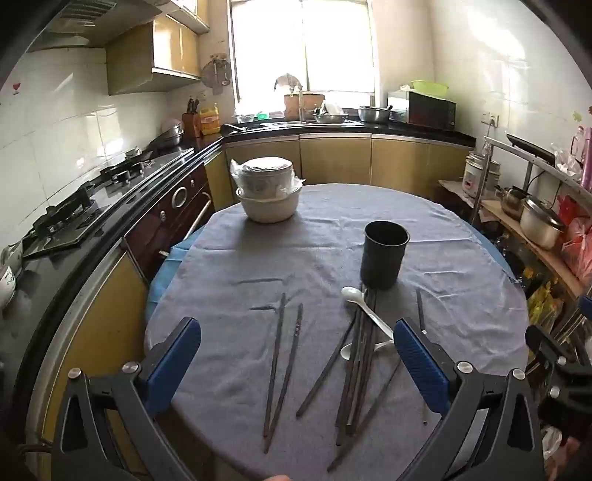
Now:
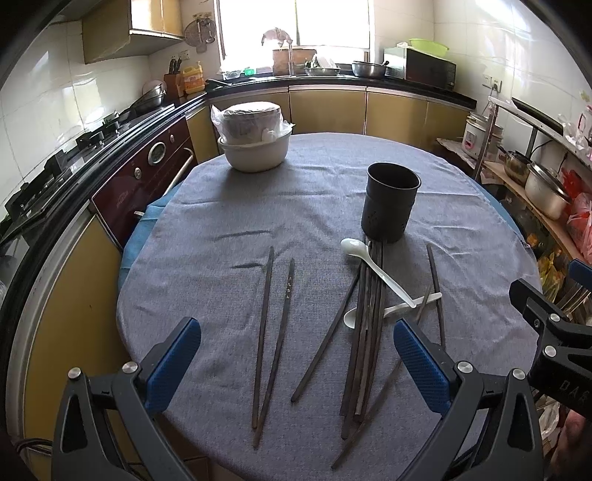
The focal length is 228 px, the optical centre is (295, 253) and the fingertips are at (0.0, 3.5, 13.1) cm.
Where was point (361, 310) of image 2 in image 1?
[355, 345]
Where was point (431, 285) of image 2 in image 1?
[418, 324]
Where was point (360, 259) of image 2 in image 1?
[356, 305]
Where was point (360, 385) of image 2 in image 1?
[352, 403]
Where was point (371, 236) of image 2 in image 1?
[367, 284]
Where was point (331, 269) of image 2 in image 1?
[333, 312]
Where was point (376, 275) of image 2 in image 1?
[369, 318]
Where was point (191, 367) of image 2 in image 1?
[213, 388]
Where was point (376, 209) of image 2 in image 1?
[371, 263]
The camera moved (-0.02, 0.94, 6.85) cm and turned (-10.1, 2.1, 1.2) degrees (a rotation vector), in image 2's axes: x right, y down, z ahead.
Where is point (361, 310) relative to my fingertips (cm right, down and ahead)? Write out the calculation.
Match in image 1: (355, 345)
Lens distortion: too large to triangulate
Depth by eye ≈ 25.0 cm
Right of the camera ≈ 7.6 cm
Down from the camera ≈ 6.5 cm
From the fingertips = (right, down, depth) − fingertips = (7.6, 6.5, 25.0) − (0.0, 3.5, 13.1) = (7.6, 3.0, 11.9) cm
If I closed now, would that point be between the fingertips? no
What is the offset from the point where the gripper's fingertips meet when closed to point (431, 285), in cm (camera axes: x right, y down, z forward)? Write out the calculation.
Match in image 1: (418, 324)
Lens distortion: significant, but it mostly cancels in the depth
Without the rotation = (418, 324) rotated by (10.1, -2.1, -1.2) degrees = (404, 279)
Shift in x = 404 − 431 = -27 px
Pixels from centre = 404 − 295 = 109 px
Depth = (focal length × move right − pixels from centre × move ahead) ÷ shift = (228 × (-0.02) − 109 × 6.85) ÷ (-27) = (-4.56 − 746.65) ÷ (-27) = -751.21 ÷ (-27) = 27.8 cm
Right of the camera ≈ 19.2 cm
Down from the camera ≈ 4.4 cm
From the fingertips = (right, down, depth) − fingertips = (19.2, 4.4, 27.8) − (0.0, 3.5, 13.1) = (19.2, 0.9, 14.7) cm
If I closed now, would that point be between the fingertips? no
